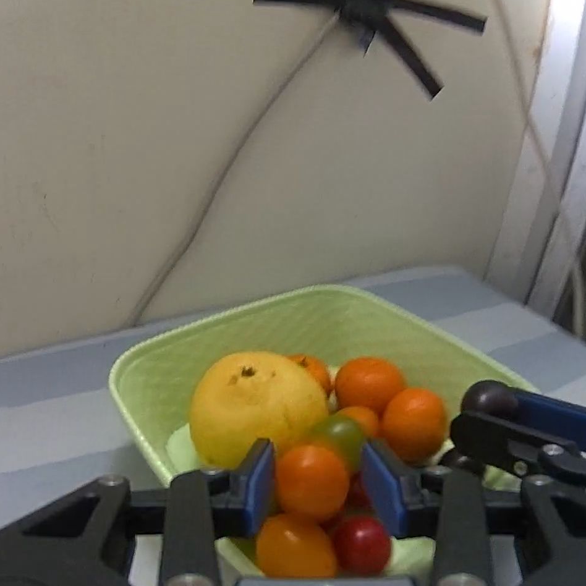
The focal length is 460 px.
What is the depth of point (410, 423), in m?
0.219
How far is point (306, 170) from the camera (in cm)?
34.9
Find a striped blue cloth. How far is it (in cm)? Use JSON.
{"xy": [10, 451], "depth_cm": 21.1}
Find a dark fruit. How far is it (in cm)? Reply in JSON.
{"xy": [494, 398], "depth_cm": 17.3}
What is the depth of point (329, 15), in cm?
28.0
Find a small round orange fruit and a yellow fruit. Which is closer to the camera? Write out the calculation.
Small round orange fruit: pixel (367, 381), depth ≈ 24.4 cm
Yellow fruit: pixel (253, 395), depth ≈ 18.7 cm
Depths: 18.7 < 24.4
Answer: yellow fruit
